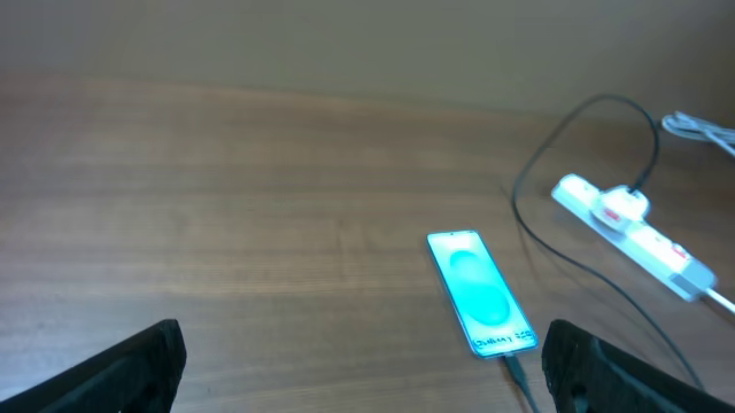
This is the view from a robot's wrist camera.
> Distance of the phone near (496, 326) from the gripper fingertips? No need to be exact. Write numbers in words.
Twelve inches.
